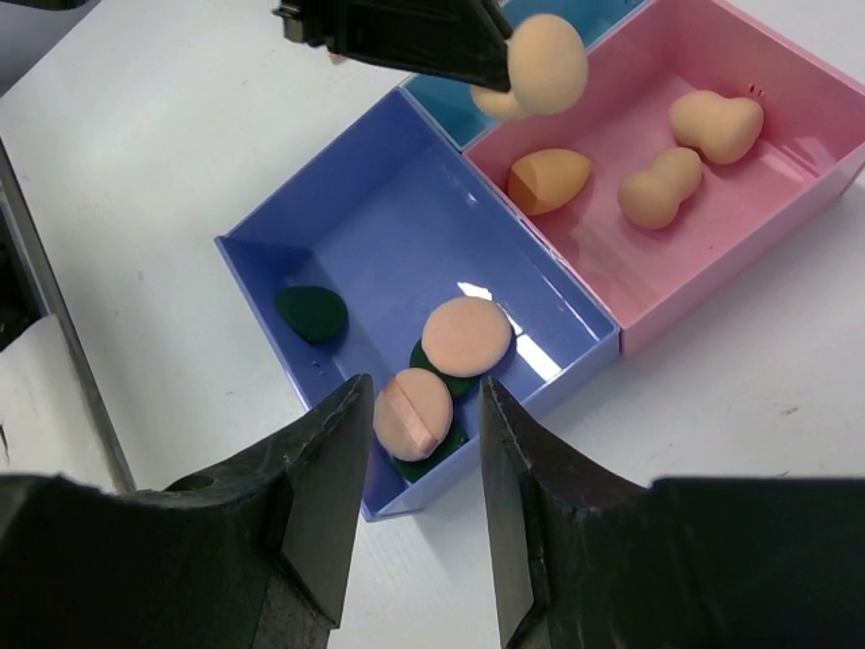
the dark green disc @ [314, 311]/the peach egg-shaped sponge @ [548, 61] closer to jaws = peach egg-shaped sponge
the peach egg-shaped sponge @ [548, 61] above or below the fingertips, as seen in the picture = above
